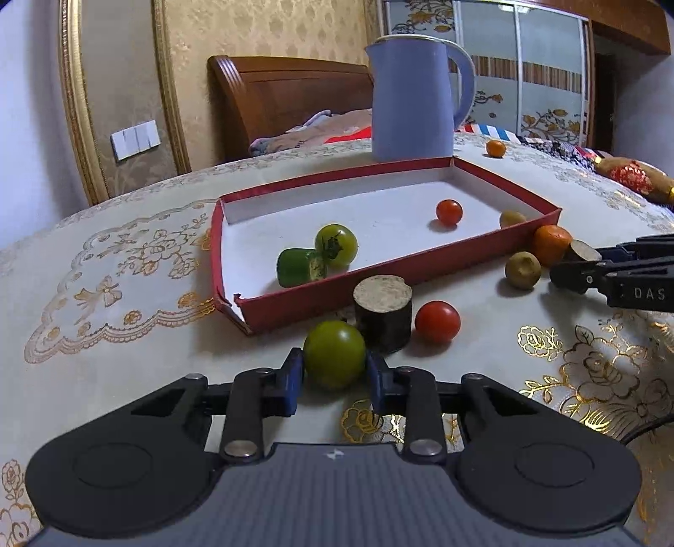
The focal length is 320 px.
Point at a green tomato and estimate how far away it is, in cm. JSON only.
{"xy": [335, 350], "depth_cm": 13.9}
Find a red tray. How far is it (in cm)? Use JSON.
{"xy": [387, 204], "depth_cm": 34.7}
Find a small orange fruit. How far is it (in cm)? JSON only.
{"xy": [553, 240], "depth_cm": 22.3}
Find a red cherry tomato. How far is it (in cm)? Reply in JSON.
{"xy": [447, 211], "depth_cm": 28.4}
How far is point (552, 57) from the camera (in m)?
2.096
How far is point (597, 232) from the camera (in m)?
0.283
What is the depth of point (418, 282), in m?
0.224
